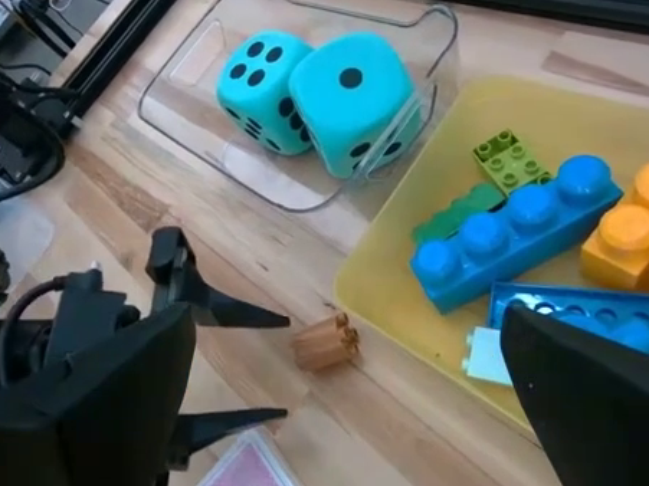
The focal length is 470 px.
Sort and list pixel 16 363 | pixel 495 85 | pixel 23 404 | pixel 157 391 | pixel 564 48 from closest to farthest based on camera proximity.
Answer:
1. pixel 23 404
2. pixel 157 391
3. pixel 16 363
4. pixel 495 85
5. pixel 564 48

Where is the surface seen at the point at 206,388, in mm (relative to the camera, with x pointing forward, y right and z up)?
(387, -99, -123)

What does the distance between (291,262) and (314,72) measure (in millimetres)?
156

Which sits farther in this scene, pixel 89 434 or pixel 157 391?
pixel 157 391

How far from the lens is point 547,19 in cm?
39.9

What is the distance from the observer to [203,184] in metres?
0.50

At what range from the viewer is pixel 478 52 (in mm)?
415

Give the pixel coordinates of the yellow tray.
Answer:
(400, 256)

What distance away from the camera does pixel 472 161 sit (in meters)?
0.35

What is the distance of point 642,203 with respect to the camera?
0.26 meters

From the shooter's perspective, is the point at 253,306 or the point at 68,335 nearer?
the point at 68,335

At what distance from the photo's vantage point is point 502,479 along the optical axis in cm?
27.6

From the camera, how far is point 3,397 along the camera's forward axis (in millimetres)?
61

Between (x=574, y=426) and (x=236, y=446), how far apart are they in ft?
0.98

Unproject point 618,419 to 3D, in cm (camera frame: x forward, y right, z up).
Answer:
(7.4, 4.6, -2.8)

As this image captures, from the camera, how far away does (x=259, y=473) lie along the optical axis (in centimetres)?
31.8

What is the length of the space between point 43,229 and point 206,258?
288mm

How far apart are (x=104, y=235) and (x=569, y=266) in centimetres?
47.3
